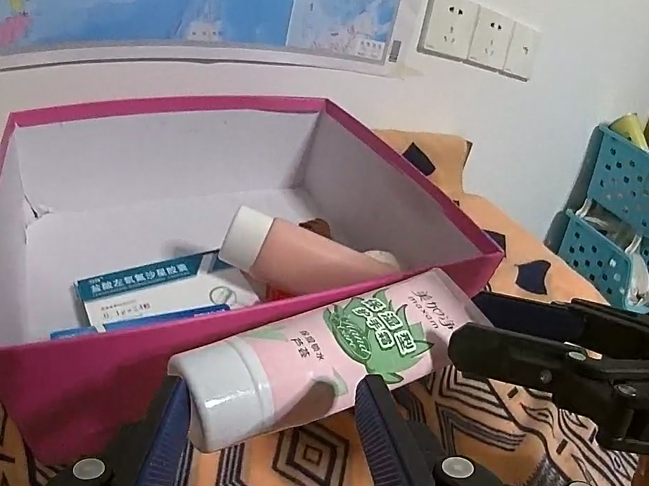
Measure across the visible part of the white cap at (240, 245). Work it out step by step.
Physical size ≈ 3.9 cm
Opposite edges: (232, 265), (257, 210)
Size in pixels = √((257 − 232)² + (265 − 210)²) = 60 px
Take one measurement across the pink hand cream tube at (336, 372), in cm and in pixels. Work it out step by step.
Physical size ≈ 3.6 cm
Opposite edges: (315, 310), (348, 407)
Size in pixels = √((348 − 315)² + (407 − 310)²) = 102 px
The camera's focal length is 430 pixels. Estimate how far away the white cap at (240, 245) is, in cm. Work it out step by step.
Depth = focal length × physical size ÷ size in pixels = 430 × 3.9 ÷ 60 = 27.9 cm
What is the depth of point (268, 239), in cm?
26.8
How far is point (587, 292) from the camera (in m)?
0.420
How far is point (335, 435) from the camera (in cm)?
25.3
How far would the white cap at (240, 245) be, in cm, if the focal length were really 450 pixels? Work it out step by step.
Depth = focal length × physical size ÷ size in pixels = 450 × 3.9 ÷ 60 = 29.2 cm
